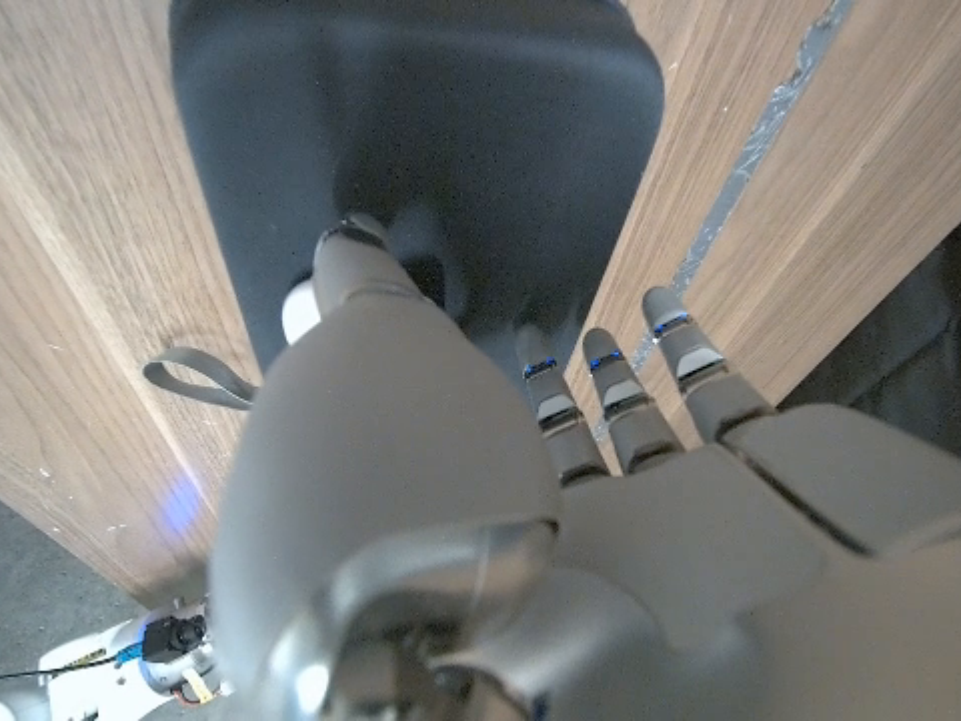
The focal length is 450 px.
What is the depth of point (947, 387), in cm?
40.4
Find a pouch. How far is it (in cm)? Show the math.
Position in the image: (465, 139)
Opposite edges: (201, 185), (637, 185)
Size in the image = 637 - 201 = 436 px
True size ~ 13.9 cm
Distance from the camera = focal length * true size / size in the image = 450 * 13.9 / 436 = 14.3 cm
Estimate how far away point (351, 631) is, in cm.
4.5
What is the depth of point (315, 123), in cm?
11.9
